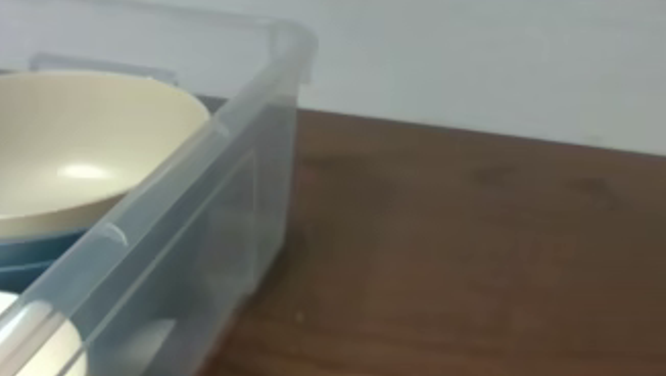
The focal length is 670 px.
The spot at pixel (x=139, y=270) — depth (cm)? 22.4 centimeters.
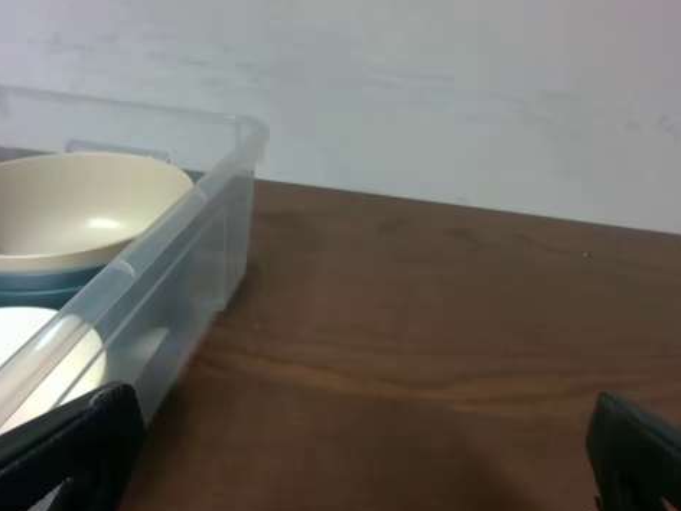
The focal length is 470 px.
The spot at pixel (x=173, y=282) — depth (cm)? 25.7 centimeters.
